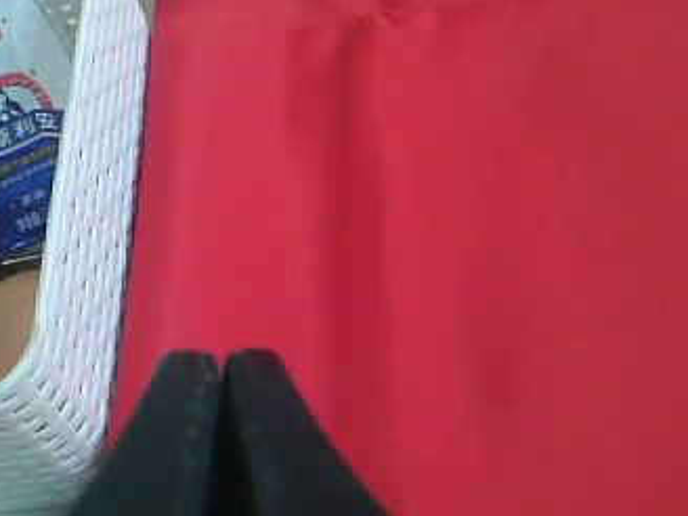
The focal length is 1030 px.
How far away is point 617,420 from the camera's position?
0.299 m

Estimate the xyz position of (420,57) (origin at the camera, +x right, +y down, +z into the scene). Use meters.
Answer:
(0.029, -0.074, 0.384)

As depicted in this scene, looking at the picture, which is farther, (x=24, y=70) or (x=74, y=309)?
(x=24, y=70)

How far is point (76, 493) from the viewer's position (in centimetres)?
32.3

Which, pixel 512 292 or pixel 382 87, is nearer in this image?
pixel 512 292

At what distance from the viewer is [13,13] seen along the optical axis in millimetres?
357

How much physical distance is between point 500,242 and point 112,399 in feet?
0.429

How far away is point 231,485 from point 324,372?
0.722ft

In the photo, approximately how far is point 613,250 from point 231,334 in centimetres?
11.8

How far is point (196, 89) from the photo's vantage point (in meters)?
0.383

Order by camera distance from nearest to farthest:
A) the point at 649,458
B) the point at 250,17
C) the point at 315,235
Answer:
the point at 649,458, the point at 315,235, the point at 250,17

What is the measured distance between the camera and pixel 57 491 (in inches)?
12.54

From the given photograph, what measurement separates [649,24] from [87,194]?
0.667ft

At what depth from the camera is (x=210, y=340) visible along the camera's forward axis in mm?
324

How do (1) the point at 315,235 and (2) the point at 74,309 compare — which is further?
(1) the point at 315,235

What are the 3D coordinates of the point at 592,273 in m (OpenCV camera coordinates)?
(0.073, 0.004, 0.325)

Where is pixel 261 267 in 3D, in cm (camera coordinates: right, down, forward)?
(-2.7, 0.3, 34.0)

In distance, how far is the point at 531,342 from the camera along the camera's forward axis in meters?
0.316

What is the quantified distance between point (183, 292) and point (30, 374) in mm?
79

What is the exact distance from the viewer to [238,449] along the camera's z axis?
3.78 inches

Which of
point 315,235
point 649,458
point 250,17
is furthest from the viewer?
point 250,17

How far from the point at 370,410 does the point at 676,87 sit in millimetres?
150

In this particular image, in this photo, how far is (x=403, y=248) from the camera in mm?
340
